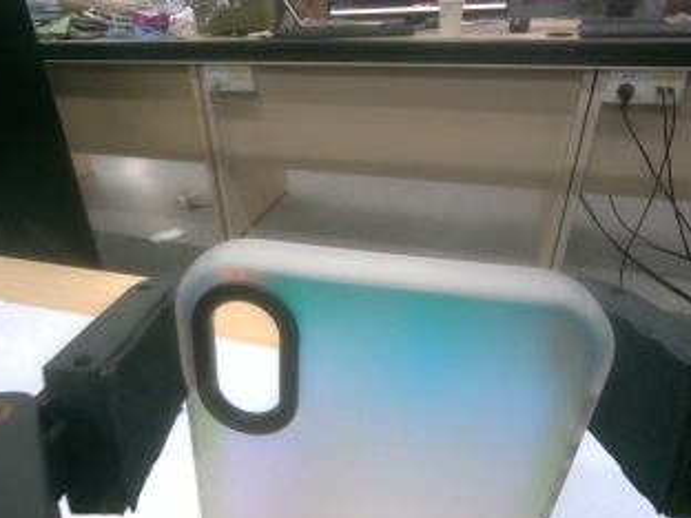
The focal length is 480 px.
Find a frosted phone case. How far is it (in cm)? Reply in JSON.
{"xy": [450, 359], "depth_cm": 7.7}
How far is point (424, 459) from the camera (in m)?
0.09
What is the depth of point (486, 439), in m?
0.08
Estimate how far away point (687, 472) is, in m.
0.07
